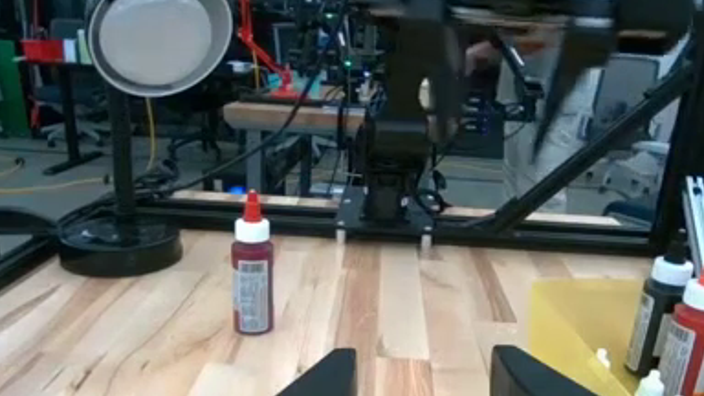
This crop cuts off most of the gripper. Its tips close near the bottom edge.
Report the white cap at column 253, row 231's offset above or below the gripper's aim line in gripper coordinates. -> 7.7 cm down
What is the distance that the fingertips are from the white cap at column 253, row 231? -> 38.8 cm
